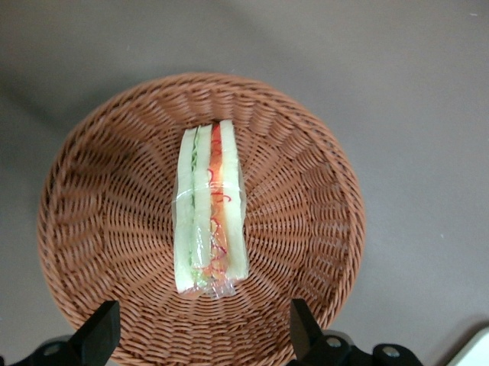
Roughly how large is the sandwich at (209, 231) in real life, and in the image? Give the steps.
Physical size ≈ 15.1 cm
Edge pixels: (205, 125), (212, 298)
Size in the image = √((212 − 205)² + (298 − 125)²) = 173 px
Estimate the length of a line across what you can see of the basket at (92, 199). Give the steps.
Physical size ≈ 28.8 cm
Edge pixels: (37, 219), (364, 219)
Size in the image = 364 − 37 = 327 px
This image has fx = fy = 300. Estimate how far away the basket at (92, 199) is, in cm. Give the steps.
Distance from the camera = focal length × physical size ÷ size in the image = 300 × 28.8 ÷ 327 = 26.4 cm
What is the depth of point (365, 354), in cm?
10.6
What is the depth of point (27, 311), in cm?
31.3
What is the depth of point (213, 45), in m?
0.296
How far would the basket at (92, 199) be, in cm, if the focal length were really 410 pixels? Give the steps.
Distance from the camera = focal length × physical size ÷ size in the image = 410 × 28.8 ÷ 327 = 36.1 cm
